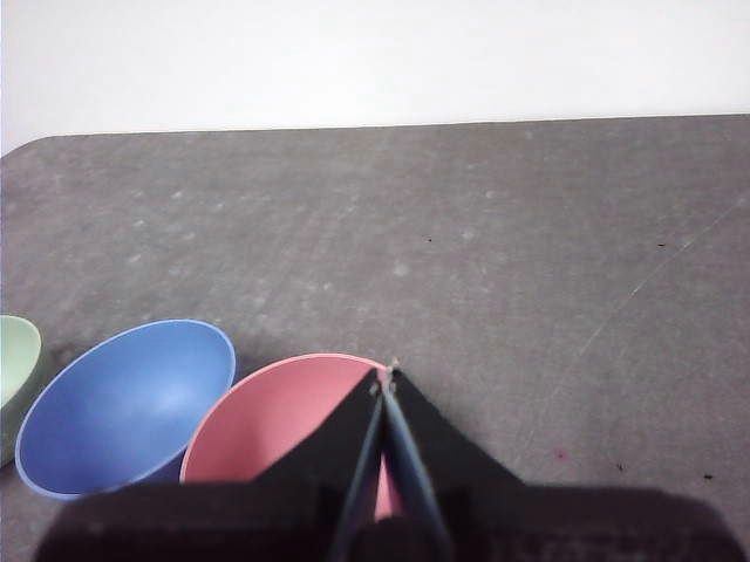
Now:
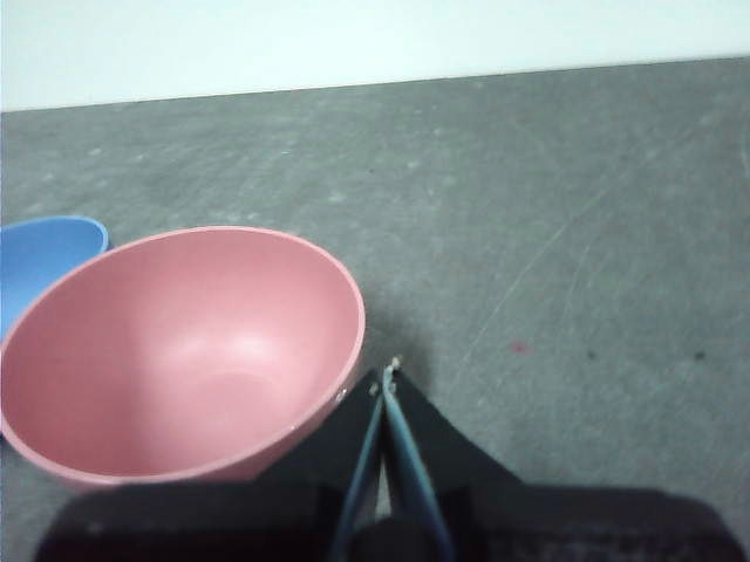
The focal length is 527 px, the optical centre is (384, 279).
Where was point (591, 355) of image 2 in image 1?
[620, 467]
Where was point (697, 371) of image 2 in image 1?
[705, 491]
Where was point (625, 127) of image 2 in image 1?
[665, 203]
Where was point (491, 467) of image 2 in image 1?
on the gripper
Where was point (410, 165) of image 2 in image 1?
[465, 236]
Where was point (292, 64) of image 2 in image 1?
[351, 104]
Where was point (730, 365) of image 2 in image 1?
[731, 487]
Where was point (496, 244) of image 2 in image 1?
[543, 338]
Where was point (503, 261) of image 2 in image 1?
[548, 359]
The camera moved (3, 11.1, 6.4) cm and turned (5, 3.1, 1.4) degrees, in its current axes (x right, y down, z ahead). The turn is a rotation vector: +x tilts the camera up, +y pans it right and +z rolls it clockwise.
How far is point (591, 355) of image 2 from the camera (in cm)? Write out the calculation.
Same point in image 1: (620, 467)
Lens distortion: small
Without the rotation = (620, 467) rotated by (-5, -3.1, -1.4) degrees = (599, 510)
Disparity in y = 510 - 355 = 155 px
Pixels from centre = 510 - 279 = 231 px
Depth = (focal length * move down - pixels from centre * move ahead) / disparity = (527 * 11.1 - 231 * 6.4) / 155 = (5849.7 - 1478.4) / 155 = 4371.3 / 155 = 28.2 cm
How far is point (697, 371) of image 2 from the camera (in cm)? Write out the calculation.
Same point in image 1: (705, 491)
Lens distortion: small
Without the rotation = (705, 491) rotated by (-5, -3.1, -1.4) degrees = (684, 531)
Disparity in y = 531 - 371 = 160 px
Pixels from centre = 531 - 279 = 252 px
Depth = (focal length * move down - pixels from centre * move ahead) / disparity = (527 * 11.1 - 252 * 6.4) / 160 = (5849.7 - 1612.8) / 160 = 4236.9 / 160 = 26.5 cm
